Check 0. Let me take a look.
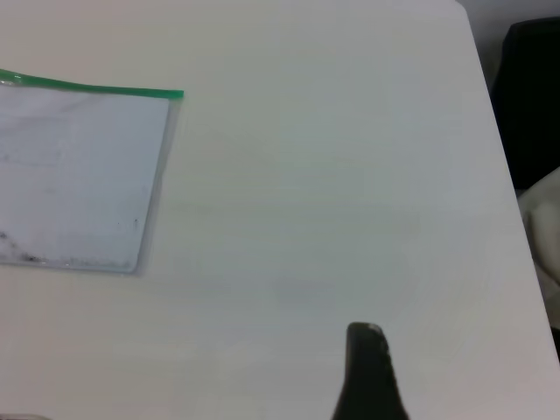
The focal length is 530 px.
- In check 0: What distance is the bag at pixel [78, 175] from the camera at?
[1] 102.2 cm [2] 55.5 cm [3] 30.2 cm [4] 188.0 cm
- [2]
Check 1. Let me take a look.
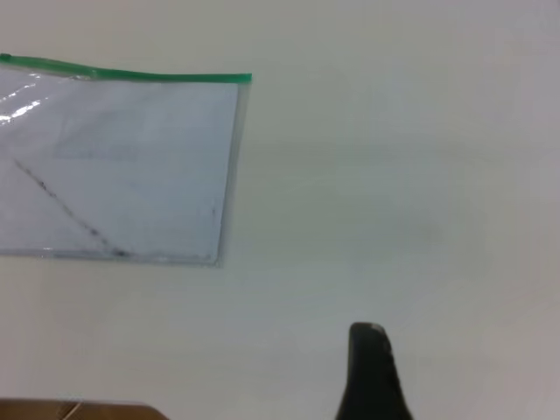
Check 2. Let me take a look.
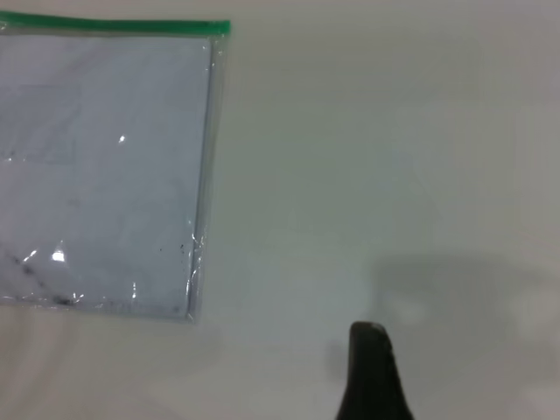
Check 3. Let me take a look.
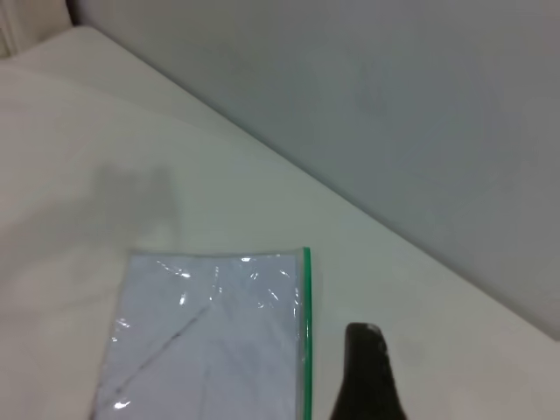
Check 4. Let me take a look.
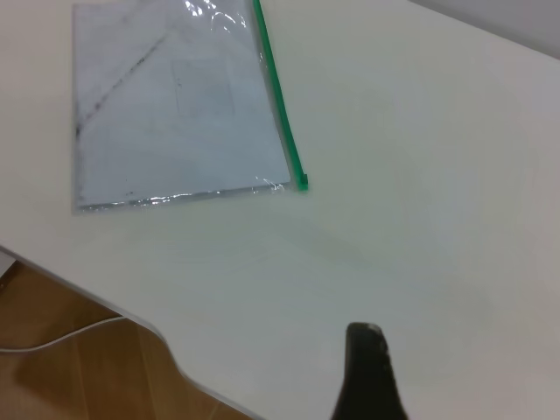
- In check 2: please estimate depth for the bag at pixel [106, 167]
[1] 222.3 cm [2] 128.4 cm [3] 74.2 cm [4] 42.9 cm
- [4]
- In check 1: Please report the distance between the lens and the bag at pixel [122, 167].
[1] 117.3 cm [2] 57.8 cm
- [2]
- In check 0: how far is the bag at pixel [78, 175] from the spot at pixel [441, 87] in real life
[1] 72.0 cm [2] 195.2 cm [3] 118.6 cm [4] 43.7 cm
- [4]
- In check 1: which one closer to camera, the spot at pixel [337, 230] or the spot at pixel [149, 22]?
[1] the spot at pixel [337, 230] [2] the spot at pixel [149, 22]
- [1]
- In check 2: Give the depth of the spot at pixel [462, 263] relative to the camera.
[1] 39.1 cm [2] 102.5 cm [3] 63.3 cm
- [1]
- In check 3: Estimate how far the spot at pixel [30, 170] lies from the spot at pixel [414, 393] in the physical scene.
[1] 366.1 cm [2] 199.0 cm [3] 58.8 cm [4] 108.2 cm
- [3]
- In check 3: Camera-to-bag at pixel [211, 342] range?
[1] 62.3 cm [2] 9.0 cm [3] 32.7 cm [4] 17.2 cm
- [1]
